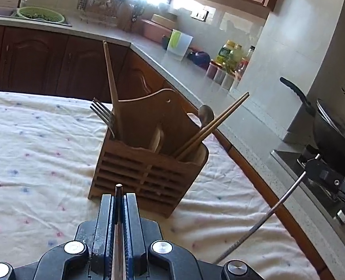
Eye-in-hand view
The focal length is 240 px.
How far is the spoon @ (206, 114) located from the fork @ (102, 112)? 17.3 centimeters
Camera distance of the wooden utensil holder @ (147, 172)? 34.1 centimeters
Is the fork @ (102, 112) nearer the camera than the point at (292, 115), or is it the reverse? the fork @ (102, 112)
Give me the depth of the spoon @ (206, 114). 38.9 centimeters
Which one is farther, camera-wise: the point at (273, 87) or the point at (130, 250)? the point at (273, 87)
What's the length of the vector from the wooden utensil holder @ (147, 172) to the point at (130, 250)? 26.9 centimeters
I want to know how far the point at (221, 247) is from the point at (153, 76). 87.8 centimeters
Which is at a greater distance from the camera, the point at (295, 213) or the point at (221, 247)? the point at (295, 213)
